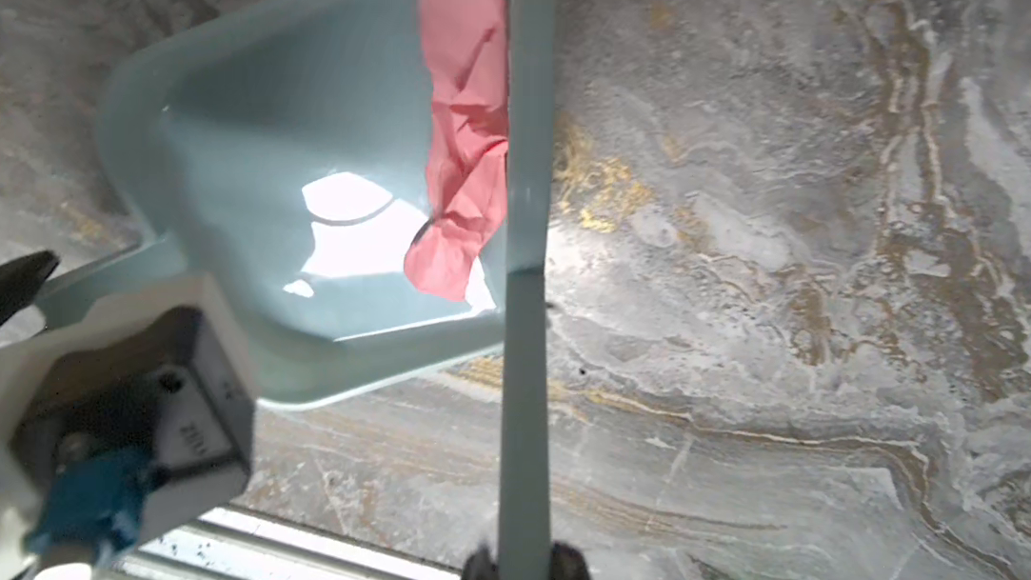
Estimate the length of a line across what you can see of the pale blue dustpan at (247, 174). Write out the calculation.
Physical size ≈ 13.4 cm
Edge pixels: (201, 25), (319, 404)
Apparent size = √((319 - 201)² + (404 - 25)²) = 397 px
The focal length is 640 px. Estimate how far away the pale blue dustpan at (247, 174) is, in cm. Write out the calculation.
Distance = focal length × physical size / apparent size = 640 × 13.4 / 397 = 21.6 cm
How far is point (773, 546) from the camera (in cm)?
27.0
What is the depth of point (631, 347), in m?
0.239
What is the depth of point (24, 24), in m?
0.213
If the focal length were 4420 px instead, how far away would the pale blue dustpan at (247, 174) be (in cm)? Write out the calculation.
Distance = focal length × physical size / apparent size = 4420 × 13.4 / 397 = 149.2 cm
